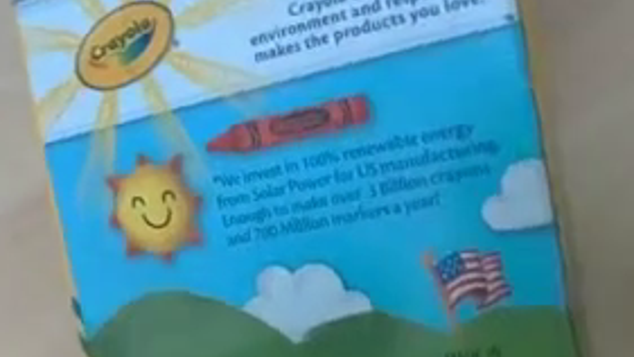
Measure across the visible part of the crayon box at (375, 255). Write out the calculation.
Real span ≈ 7.1 cm
Edge pixels: (83, 323), (553, 214)
Span in the image = √((553 − 83)² + (323 − 214)²) = 482 px
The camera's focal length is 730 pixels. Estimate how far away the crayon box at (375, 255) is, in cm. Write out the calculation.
Distance = focal length × real span ÷ span in the image = 730 × 7.1 ÷ 482 = 10.8 cm
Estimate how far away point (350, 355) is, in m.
0.105
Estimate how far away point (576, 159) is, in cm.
13.0
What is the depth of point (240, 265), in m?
0.107
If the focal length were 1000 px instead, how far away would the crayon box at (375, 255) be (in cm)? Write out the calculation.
Distance = focal length × real span ÷ span in the image = 1000 × 7.1 ÷ 482 = 14.7 cm
